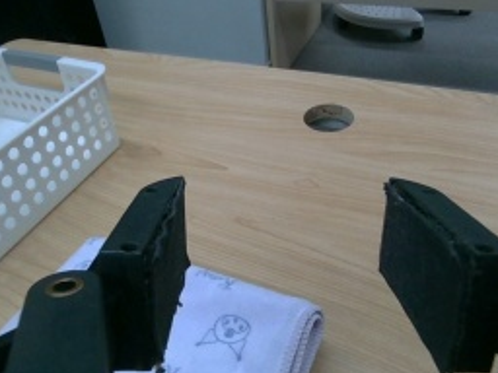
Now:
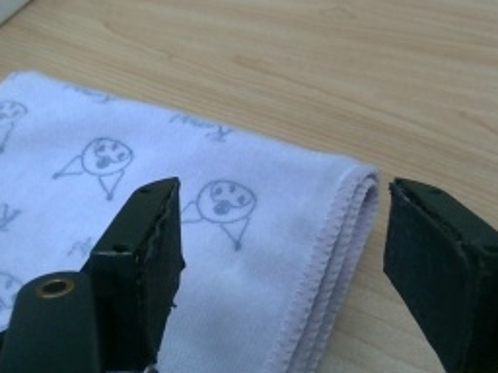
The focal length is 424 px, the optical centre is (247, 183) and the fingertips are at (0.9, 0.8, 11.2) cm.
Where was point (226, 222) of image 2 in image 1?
[232, 342]
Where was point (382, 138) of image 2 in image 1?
[335, 278]
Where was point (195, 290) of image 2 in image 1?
out of view
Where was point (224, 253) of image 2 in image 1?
[231, 362]
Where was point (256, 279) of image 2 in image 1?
out of view
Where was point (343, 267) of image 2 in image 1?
[300, 370]
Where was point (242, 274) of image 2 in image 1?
out of view
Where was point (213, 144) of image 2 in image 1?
[223, 291]
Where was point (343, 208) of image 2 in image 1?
[299, 334]
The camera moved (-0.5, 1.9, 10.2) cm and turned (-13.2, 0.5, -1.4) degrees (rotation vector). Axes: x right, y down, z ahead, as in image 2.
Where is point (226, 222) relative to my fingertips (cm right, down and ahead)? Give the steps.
Same point in image 1: (232, 342)
Lens distortion: small, but the point shifts too little to triangulate reliably
Depth ~ 13.6 cm
Right of the camera = (x - centre x) * depth / focal length = (226 - 247) * 13.6 / 424 = -0.7 cm
Down from the camera = (y - centre y) * depth / focal length = (222 - 183) * 13.6 / 424 = 1.3 cm
From the fingertips = (right, down, depth) - fingertips = (-0.7, 1.3, 13.6) - (0.9, 0.8, 11.2) = (-1.6, 0.5, 2.4) cm
Between the fingers? no
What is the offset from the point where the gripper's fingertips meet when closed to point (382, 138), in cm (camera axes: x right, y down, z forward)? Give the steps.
Same point in image 1: (335, 278)
Lens distortion: small
Corrected for the turn = (335, 278) rotated by (13.2, -0.5, 1.4) degrees = (328, 181)
Parallax in x = 328 - 382 = -54 px
Pixels from centre = 328 - 247 = 81 px
Depth = (focal length * move right - pixels from centre * move ahead) / parallax = (424 * (-0.5) - 81 * 10.2) / (-54) = (-212 - 826.2) / (-54) = -1038.2 / (-54) = 19.2 cm
Right of the camera = (x - centre x) * depth / focal length = (382 - 247) * 19.2 / 424 = 6.1 cm
Down from the camera = (y - centre y) * depth / focal length = (138 - 183) * 19.2 / 424 = -2.0 cm
From the fingertips = (right, down, depth) - fingertips = (6.1, -2.0, 19.2) - (0.9, 0.8, 11.2) = (5.2, -2.8, 8.0) cm
Between the fingers? no
